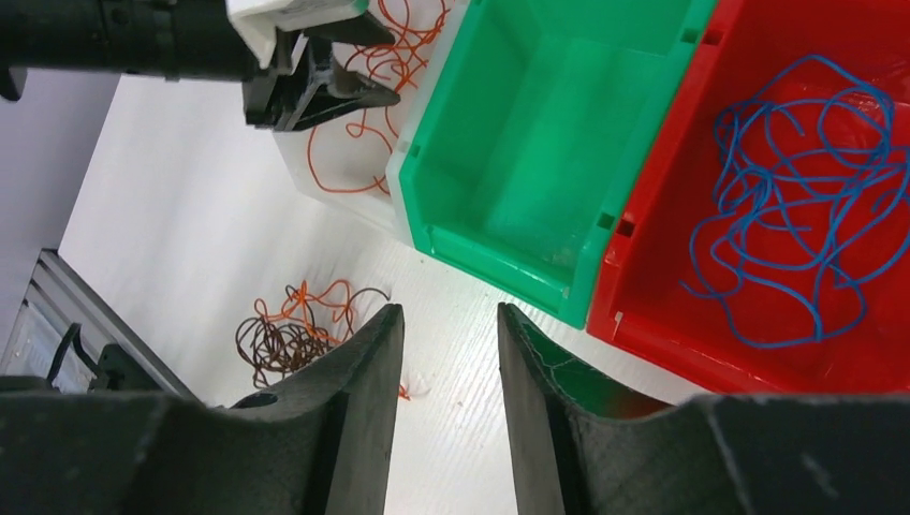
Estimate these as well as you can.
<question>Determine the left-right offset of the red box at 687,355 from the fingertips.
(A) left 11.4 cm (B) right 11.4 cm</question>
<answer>(B)</answer>
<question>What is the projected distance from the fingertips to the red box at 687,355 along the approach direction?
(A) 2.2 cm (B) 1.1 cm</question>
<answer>(A)</answer>
